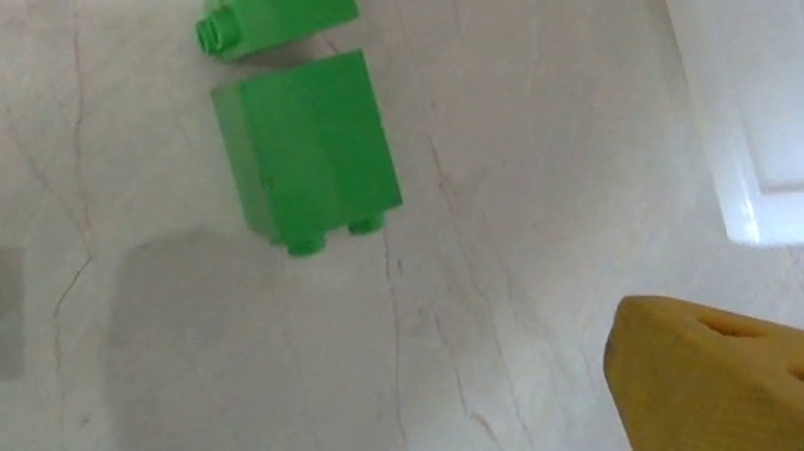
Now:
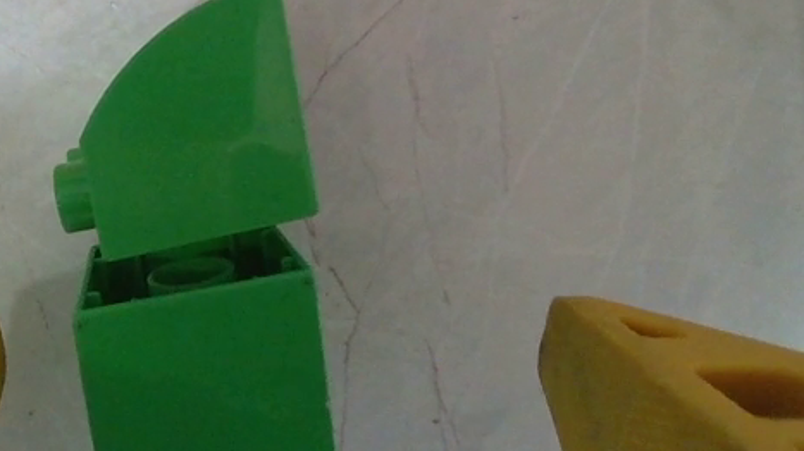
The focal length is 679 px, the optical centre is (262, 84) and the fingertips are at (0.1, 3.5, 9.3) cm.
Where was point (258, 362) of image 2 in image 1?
[343, 104]
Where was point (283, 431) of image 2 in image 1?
[362, 144]
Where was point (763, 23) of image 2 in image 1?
out of view
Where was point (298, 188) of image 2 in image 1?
[349, 1]
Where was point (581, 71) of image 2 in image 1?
out of view
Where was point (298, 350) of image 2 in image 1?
[363, 95]
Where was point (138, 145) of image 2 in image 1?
out of view
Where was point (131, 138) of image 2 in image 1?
out of view
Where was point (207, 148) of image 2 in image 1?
out of view
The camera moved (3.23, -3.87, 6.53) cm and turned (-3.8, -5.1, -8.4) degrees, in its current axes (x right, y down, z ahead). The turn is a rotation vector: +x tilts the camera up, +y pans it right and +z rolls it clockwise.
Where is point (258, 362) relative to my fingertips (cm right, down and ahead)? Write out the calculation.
Same point in image 1: (343, 104)
Lens distortion: small
Without the rotation = (343, 104) rotated by (3.8, 5.1, 8.4) degrees = (404, 75)
Disparity in y = 75 - 362 = -287 px
Pixels from centre = 75 - 84 = -9 px
Depth = (focal length * move down - pixels from centre * move ahead) / disparity = (679 * (-3.87) - (-9) * 6.53) / (-287) = (-2627.73 - (-58.77)) / (-287) = -2568.96 / (-287) = 9.0 cm
Right of the camera = (x - centre x) * depth / focal length = (258 - 262) * 9.0 / 679 = -0.1 cm
Down from the camera = (y - centre y) * depth / focal length = (362 - 84) * 9.0 / 679 = 3.7 cm
From the fingertips = (right, down, depth) - fingertips = (-0.1, 3.7, 9.0) - (0.1, 3.5, 9.3) = (-0.2, 0.2, -0.3) cm
Between the fingers? yes
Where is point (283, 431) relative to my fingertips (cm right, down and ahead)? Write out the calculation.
Same point in image 1: (362, 144)
Lens distortion: small
Without the rotation = (362, 144) rotated by (3.8, 5.1, 8.4) degrees = (417, 118)
Disparity in y = 118 - 431 = -313 px
Pixels from centre = 118 - 84 = 34 px
Depth = (focal length * move down - pixels from centre * move ahead) / disparity = (679 * (-3.87) - 34 * 6.53) / (-313) = (-2627.73 - 222.02) / (-313) = -2849.75 / (-313) = 9.1 cm
Right of the camera = (x - centre x) * depth / focal length = (283 - 262) * 9.1 / 679 = 0.3 cm
Down from the camera = (y - centre y) * depth / focal length = (431 - 84) * 9.1 / 679 = 4.7 cm
From the fingertips = (right, down, depth) - fingertips = (0.3, 4.7, 9.1) - (0.1, 3.5, 9.3) = (0.2, 1.2, -0.2) cm
Between the fingers? yes
